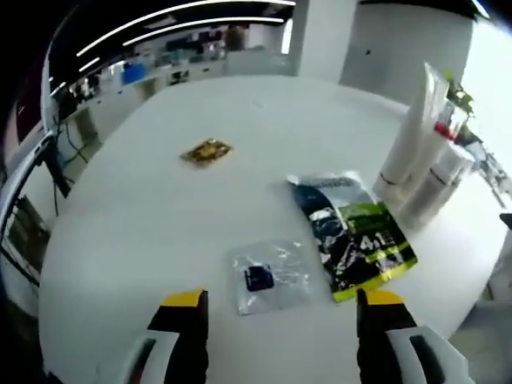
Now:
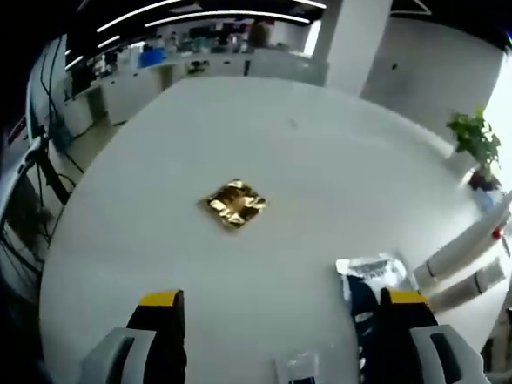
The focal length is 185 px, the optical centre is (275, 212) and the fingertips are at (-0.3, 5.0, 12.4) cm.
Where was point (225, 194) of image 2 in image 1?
[201, 148]
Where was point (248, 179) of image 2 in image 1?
[219, 138]
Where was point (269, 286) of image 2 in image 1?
[230, 195]
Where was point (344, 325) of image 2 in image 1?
[299, 221]
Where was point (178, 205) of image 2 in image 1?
[165, 160]
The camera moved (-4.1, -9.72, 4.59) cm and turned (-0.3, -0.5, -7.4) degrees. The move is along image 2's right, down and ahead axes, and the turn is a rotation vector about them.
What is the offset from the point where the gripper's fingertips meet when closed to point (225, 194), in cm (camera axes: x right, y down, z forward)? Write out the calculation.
Match in image 1: (201, 148)
Lens distortion: too large to triangulate
Depth by eye ≈ 22.1 cm
Right of the camera = (x − centre x) × depth / focal length = (225 − 275) × 22.1 / 185 = -6.0 cm
Down from the camera = (y − centre y) × depth / focal length = (194 − 212) × 22.1 / 185 = -2.2 cm
Offset = (right, down, depth) − fingertips = (-6.0, -2.2, 22.1) − (-0.3, 5.0, 12.4) = (-5.7, -7.2, 9.7) cm
Between the fingers? no
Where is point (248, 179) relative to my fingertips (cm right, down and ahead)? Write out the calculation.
Match in image 1: (219, 138)
Lens distortion: too large to triangulate
Depth by eye ≈ 24.7 cm
Right of the camera = (x − centre x) × depth / focal length = (248 − 275) × 24.7 / 185 = -3.6 cm
Down from the camera = (y − centre y) × depth / focal length = (179 − 212) × 24.7 / 185 = -4.4 cm
Offset = (right, down, depth) − fingertips = (-3.6, -4.4, 24.7) − (-0.3, 5.0, 12.4) = (-3.3, -9.4, 12.3) cm
Between the fingers? no
